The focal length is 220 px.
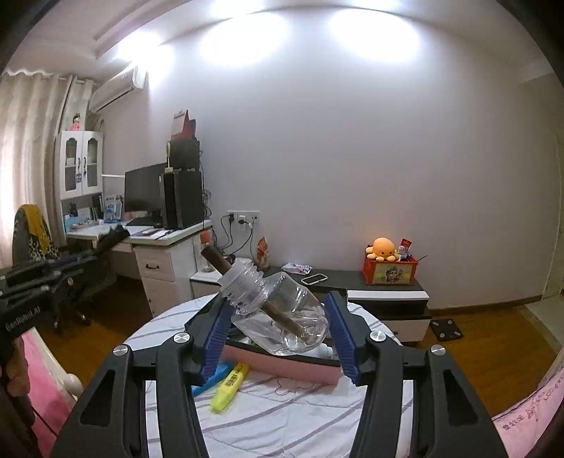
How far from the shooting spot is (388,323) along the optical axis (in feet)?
3.511

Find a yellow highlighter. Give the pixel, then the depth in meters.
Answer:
(229, 386), 0.265 meters

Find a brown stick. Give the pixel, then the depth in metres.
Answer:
(215, 259), 0.112 metres

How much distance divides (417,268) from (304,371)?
142.8cm

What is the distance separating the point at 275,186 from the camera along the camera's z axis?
4.571ft

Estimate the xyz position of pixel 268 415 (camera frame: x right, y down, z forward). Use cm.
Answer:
(-1.2, 23.9, 22.8)

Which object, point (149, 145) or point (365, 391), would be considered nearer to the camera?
point (365, 391)

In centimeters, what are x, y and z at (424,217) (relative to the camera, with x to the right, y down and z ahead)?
(100.4, -16.4, 123.4)

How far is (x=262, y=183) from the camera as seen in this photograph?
1404 millimetres

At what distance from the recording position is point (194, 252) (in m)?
1.326

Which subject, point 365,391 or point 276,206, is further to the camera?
point 276,206

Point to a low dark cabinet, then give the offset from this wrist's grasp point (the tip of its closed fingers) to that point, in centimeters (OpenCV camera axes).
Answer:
(388, 290), offset (64.9, 25.0, 101.3)

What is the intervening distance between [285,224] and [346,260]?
1.583ft

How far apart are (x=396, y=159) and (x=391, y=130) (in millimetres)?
192

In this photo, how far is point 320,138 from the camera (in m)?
1.252

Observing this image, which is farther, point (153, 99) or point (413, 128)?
point (153, 99)

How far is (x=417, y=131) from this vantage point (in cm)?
109.1

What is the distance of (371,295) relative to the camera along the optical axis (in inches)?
43.45

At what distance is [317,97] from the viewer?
117.6 cm

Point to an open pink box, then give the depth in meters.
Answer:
[282, 366], 0.296 meters

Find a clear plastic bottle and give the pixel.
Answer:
(300, 317)

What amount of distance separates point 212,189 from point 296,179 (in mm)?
604
